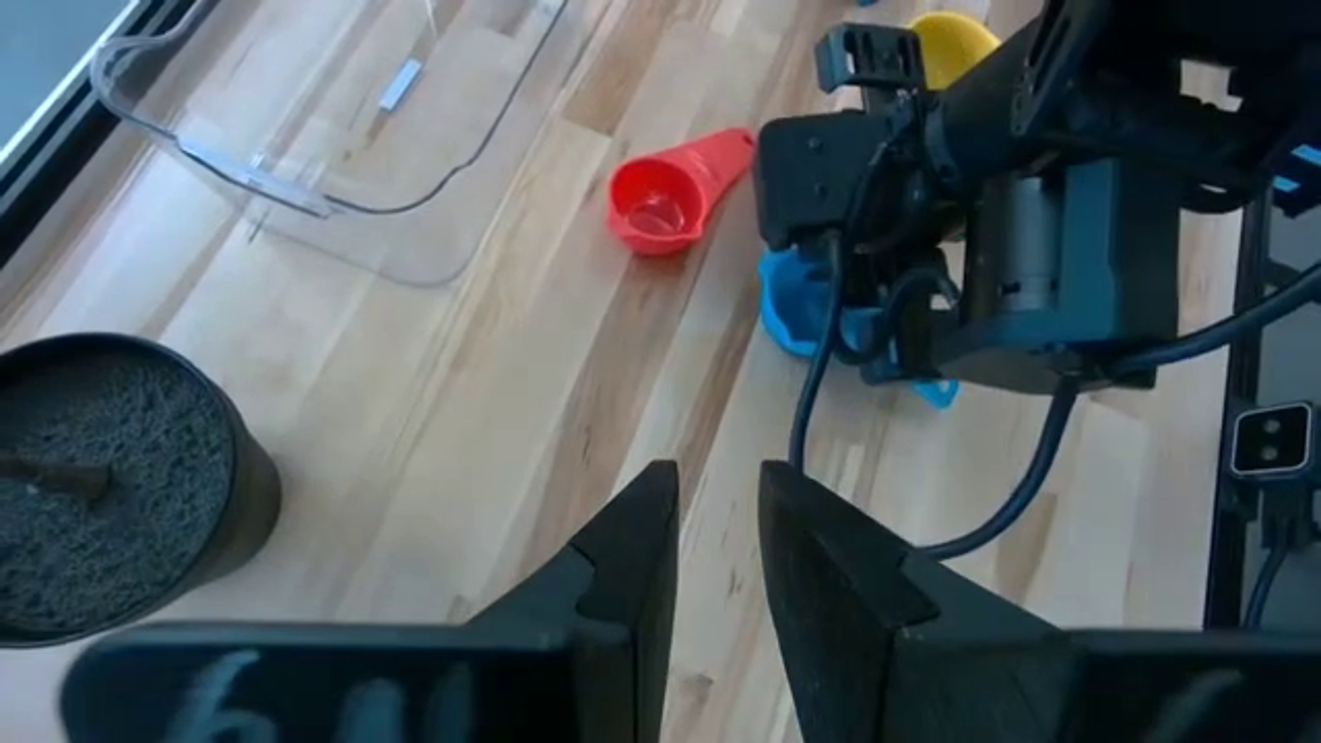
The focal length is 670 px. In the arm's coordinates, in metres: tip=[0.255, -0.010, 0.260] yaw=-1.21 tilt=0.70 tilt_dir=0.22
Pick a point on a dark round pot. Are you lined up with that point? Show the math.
Dark round pot: at (112, 405)
Where the gripper would land if it went straight down: (625, 580)
Error right in the picture ≈ -0.223 m
Error up in the picture ≈ 0.064 m
Picture right, in the arm's axes = (cos(yaw), sin(yaw)) = (cos(-1.21), sin(-1.21)) = (0.353, -0.936)
Picture up, in the arm's axes = (-sin(yaw), cos(yaw)) = (0.936, 0.353)
Move = error right × picture right + error up × picture up = -0.223 × (0.353, -0.936) + 0.064 × (0.936, 0.353) = (-0.019, 0.231) m
Target = tip + move = (0.255, -0.010) + (-0.019, 0.231) = (0.236, 0.221) m
Distance to move = √((-0.019)² + 0.231²) = 0.232 m
Lined up (within 0.02 m)? 0.232 ≥ 0.02, so no
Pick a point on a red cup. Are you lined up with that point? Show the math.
Red cup: at (671, 184)
Where the gripper would land if it went straight down: (625, 580)
Error right in the picture ≈ 0.024 m
Error up in the picture ≈ 0.238 m
Picture right, in the arm's axes = (cos(yaw), sin(yaw)) = (cos(-1.21), sin(-1.21)) = (0.353, -0.936)
Picture up, in the arm's axes = (-sin(yaw), cos(yaw)) = (0.936, 0.353)
Move = error right × picture right + error up × picture up = 0.024 × (0.353, -0.936) + 0.238 × (0.936, 0.353) = (0.231, 0.062) m
Target = tip + move = (0.255, -0.010) + (0.231, 0.062) = (0.486, 0.052) m
Distance to move = √(0.231² + 0.062²) = 0.239 m
Lined up (within 0.02 m)? 0.239 ≥ 0.02, so no
